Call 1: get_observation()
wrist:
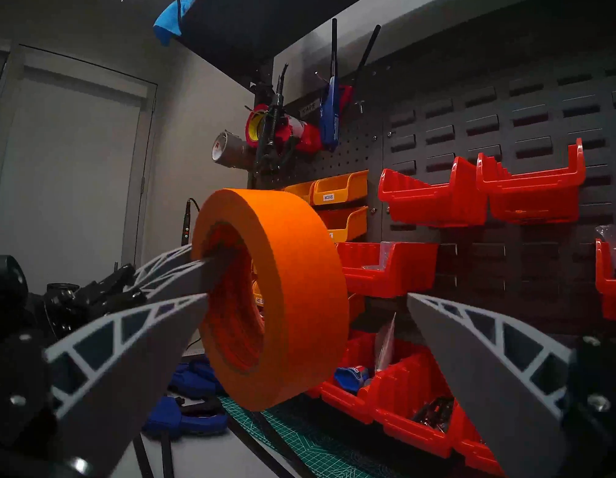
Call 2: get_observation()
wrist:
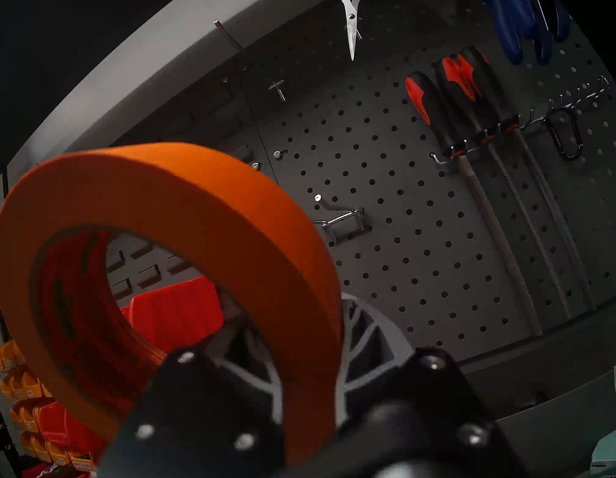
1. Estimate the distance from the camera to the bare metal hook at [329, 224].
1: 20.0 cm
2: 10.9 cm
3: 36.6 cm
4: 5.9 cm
3
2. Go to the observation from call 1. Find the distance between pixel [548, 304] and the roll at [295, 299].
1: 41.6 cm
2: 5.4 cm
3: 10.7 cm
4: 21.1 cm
1
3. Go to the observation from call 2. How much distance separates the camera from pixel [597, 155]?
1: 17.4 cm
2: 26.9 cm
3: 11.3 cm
2
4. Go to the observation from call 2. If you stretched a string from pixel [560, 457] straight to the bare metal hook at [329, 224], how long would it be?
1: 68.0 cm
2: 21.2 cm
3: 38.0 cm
3
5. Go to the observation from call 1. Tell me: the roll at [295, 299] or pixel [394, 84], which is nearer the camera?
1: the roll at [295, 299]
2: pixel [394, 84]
1
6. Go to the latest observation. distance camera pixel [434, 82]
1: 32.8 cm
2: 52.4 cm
1
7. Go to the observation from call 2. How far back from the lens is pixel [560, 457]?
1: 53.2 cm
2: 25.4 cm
2
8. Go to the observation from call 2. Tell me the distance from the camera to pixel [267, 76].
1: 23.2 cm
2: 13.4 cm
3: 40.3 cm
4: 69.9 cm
3
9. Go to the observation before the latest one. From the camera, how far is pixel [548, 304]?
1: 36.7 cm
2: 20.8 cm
1
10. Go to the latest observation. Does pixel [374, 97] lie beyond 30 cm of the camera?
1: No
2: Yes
2
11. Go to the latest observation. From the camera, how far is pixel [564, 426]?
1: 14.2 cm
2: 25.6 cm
2
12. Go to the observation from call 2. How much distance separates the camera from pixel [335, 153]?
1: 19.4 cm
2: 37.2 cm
2
